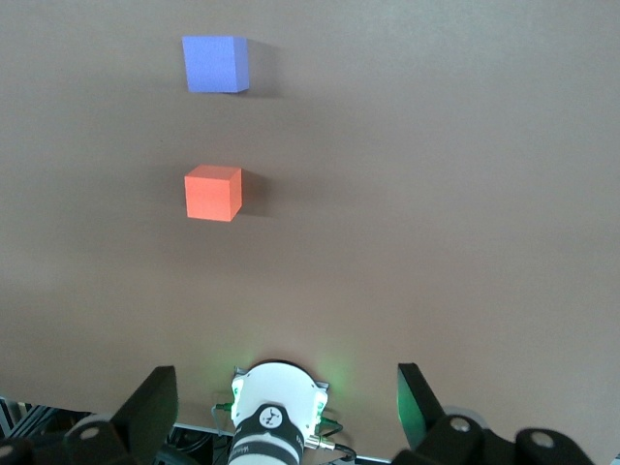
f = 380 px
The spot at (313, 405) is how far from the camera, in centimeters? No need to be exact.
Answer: The spot at (313, 405) sits about 69 centimeters away.
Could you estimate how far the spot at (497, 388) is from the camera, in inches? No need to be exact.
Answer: Estimated at 27 inches.
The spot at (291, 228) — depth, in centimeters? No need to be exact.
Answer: That's 59 centimeters.
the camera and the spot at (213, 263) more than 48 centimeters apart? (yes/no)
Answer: Yes.
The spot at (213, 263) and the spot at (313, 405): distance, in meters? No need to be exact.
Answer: Roughly 0.32 meters.
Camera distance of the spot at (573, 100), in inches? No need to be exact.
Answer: It's about 18 inches away.
